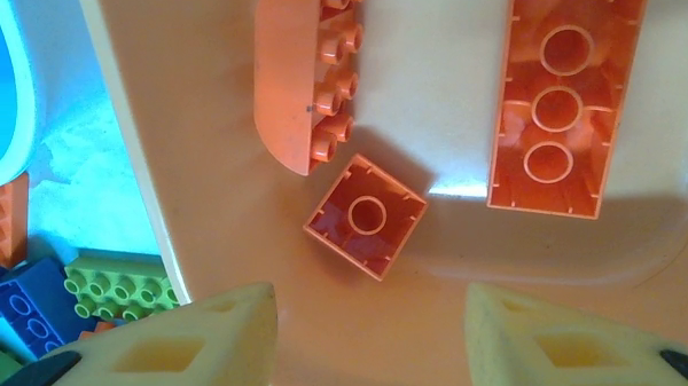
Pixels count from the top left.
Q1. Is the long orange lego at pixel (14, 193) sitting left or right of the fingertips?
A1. left

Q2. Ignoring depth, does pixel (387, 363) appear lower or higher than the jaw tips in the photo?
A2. lower

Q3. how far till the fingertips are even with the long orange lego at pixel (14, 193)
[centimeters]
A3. 12.5 centimeters

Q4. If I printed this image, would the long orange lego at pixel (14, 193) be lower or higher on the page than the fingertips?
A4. higher

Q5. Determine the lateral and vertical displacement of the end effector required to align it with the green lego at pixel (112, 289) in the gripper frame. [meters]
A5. left 0.126 meters, then down 0.093 meters

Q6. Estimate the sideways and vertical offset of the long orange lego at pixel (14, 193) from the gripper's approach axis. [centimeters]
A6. left 18.1 centimeters, then down 5.4 centimeters

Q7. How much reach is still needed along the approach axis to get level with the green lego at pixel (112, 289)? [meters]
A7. 0.098 meters

